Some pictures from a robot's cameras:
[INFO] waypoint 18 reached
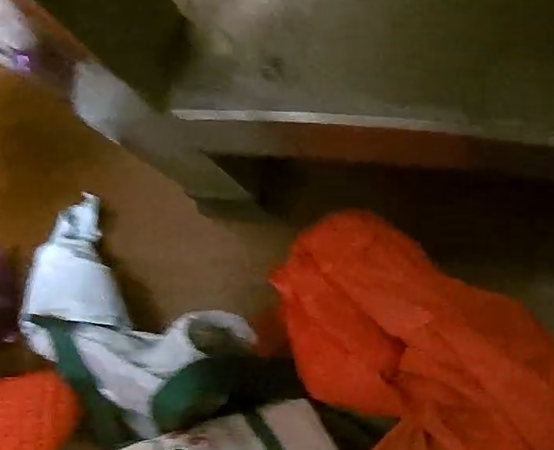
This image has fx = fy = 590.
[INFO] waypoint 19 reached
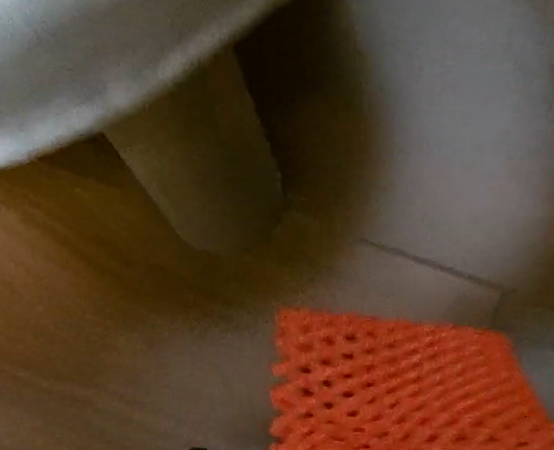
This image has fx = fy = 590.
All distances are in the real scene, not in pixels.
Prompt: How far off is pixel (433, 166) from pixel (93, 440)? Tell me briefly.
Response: 173 mm or so.

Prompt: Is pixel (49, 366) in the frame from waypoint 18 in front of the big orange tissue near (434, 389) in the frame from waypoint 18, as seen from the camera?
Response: no

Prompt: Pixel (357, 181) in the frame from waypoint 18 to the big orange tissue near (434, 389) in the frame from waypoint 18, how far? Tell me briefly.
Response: roughly 107 mm

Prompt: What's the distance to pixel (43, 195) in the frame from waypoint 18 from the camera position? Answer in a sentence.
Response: I'd say 276 mm.

